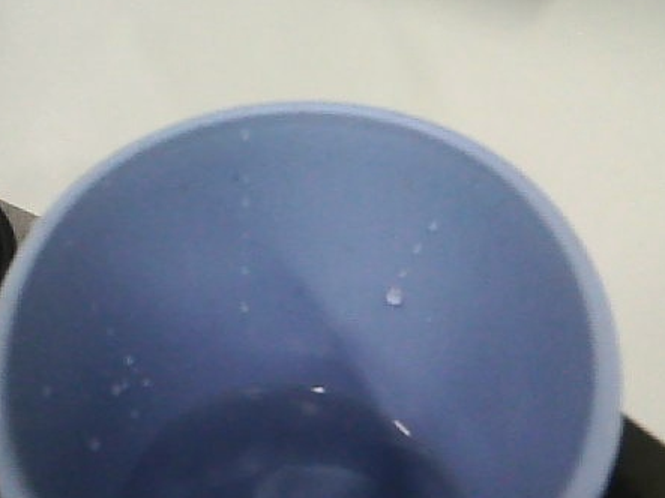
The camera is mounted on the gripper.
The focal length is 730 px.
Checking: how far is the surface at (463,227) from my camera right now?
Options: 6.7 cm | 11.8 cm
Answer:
11.8 cm
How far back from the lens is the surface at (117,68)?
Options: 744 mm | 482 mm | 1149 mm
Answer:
482 mm
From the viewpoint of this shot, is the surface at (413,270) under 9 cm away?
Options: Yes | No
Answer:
No
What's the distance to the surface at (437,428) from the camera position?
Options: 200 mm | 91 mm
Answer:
91 mm
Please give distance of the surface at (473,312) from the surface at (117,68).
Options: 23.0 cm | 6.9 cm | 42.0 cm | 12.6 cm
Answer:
42.0 cm
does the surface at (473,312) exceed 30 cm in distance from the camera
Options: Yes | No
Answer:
No
